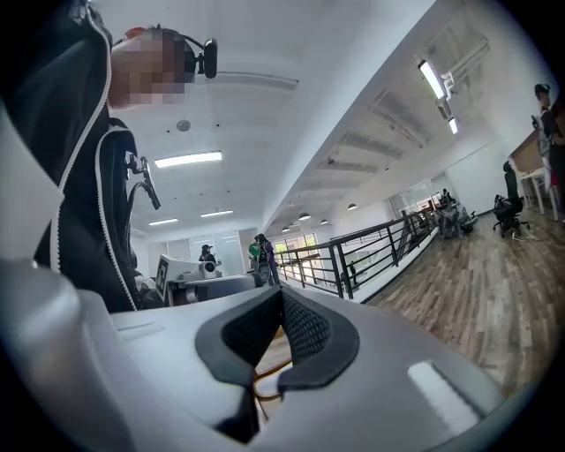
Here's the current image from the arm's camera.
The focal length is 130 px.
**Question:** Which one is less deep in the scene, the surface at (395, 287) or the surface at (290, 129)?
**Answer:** the surface at (395, 287)

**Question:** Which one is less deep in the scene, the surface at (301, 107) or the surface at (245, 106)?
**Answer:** the surface at (301, 107)

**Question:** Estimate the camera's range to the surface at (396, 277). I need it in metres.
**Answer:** 1.83 m

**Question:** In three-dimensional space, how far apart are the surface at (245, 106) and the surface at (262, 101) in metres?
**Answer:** 0.32 m

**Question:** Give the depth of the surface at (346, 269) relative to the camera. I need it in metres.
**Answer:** 1.72 m

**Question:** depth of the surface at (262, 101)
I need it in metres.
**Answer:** 1.93 m

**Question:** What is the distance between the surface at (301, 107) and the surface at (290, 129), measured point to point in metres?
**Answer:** 0.50 m

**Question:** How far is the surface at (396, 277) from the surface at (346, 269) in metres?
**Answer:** 1.17 m

